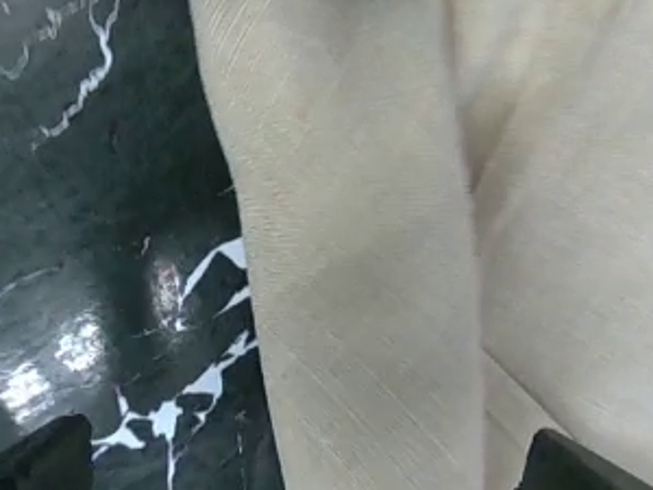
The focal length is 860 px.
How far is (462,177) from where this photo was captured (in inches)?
6.76

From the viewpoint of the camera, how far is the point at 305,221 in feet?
0.559

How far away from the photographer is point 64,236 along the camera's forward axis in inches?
7.36

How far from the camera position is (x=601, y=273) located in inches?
7.77

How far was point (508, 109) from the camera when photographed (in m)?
0.189

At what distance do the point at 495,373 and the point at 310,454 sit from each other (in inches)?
1.96

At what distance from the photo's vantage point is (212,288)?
0.191 metres

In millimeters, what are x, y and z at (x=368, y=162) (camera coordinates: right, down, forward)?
(8, -15, 165)

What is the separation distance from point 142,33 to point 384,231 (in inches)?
2.57

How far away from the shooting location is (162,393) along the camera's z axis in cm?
19.5

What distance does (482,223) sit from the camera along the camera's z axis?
193 mm

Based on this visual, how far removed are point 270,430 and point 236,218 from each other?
0.167 feet

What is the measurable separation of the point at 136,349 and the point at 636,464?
12.5 cm

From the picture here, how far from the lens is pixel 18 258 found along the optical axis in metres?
0.187

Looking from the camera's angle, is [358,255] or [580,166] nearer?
[358,255]

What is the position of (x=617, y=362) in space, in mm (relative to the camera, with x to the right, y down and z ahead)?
(69, 28, 202)

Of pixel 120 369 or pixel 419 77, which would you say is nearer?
pixel 419 77

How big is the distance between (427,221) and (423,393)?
35 millimetres

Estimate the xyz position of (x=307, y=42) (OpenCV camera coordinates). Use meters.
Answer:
(-0.004, -0.037, 0.161)

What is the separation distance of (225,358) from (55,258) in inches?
1.72

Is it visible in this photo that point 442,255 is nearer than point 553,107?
Yes
